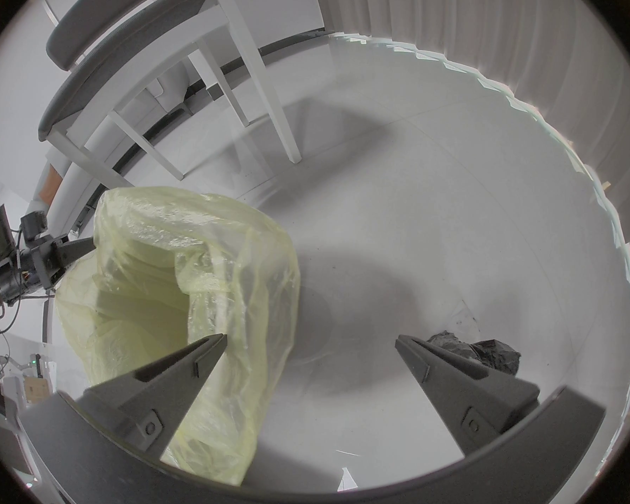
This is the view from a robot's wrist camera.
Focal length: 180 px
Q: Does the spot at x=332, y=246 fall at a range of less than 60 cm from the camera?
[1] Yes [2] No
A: [1] Yes
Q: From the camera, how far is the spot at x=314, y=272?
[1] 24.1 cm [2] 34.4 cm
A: [2] 34.4 cm
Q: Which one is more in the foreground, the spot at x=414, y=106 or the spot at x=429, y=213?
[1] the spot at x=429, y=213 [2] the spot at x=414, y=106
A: [1] the spot at x=429, y=213
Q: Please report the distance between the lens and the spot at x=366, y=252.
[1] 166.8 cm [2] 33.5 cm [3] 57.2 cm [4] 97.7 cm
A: [2] 33.5 cm
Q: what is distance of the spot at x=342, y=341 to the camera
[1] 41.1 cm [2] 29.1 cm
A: [2] 29.1 cm
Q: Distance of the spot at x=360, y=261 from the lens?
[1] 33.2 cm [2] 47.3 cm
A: [1] 33.2 cm
